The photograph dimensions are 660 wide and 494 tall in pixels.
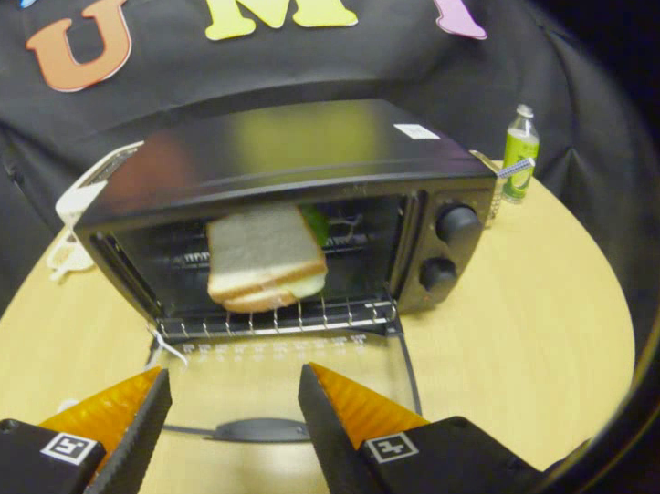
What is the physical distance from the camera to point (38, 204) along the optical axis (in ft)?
1.890

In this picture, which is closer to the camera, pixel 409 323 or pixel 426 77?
pixel 409 323

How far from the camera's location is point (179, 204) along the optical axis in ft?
0.529

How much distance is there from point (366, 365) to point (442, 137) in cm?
25.7

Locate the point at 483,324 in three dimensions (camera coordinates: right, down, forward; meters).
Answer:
(0.198, 0.101, 0.312)

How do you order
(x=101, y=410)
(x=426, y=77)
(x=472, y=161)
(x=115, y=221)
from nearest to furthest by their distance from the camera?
1. (x=101, y=410)
2. (x=115, y=221)
3. (x=472, y=161)
4. (x=426, y=77)

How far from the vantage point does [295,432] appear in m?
0.209

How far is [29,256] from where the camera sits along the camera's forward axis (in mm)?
606

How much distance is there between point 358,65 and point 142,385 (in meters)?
0.748

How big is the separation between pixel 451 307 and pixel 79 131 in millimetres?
905

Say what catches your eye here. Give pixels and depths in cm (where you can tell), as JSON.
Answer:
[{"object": "toaster oven", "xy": [284, 198], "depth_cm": 17.2}, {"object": "light wood table", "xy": [521, 325]}]

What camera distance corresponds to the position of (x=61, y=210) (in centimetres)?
26.1

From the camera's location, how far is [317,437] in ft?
0.334

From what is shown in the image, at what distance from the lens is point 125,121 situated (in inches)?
20.84

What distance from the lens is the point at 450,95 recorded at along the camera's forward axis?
632mm

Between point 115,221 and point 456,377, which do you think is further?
point 456,377

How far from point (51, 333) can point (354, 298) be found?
426mm

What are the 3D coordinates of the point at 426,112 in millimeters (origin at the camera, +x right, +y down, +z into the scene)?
(284, -390, 662)
